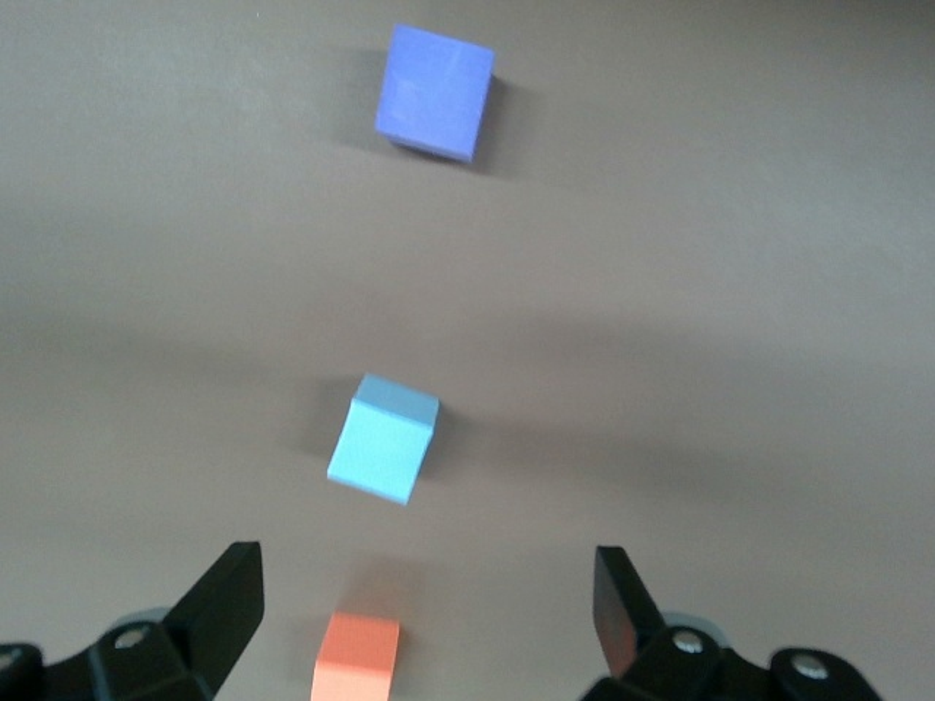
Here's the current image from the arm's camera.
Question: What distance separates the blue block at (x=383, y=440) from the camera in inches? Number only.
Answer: 15.1

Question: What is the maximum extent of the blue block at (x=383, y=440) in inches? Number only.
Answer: 3.2

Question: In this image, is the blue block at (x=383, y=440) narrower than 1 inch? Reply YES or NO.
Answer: NO

